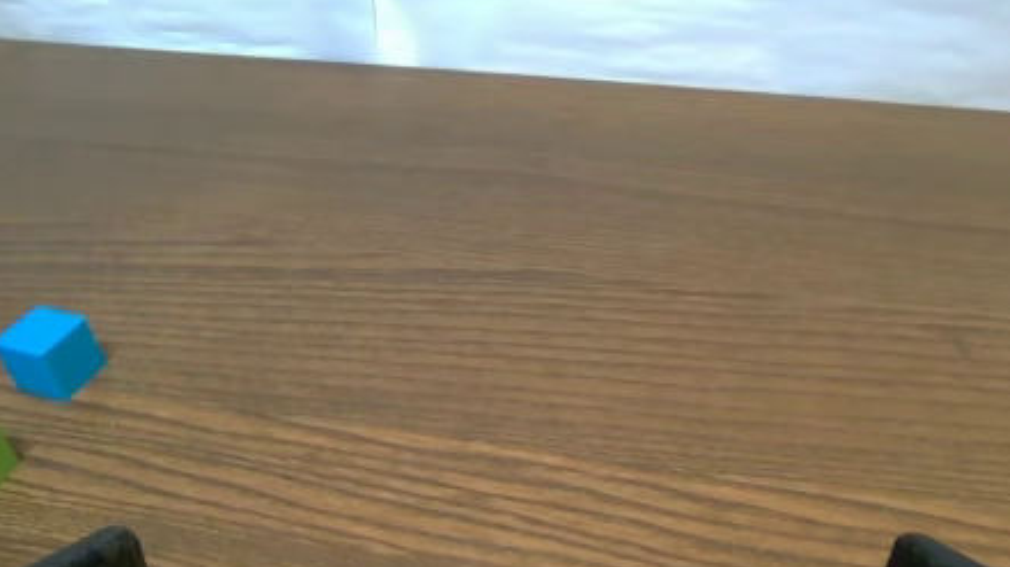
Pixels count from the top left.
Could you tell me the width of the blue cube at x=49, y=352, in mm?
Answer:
35 mm
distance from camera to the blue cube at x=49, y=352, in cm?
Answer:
30.3 cm
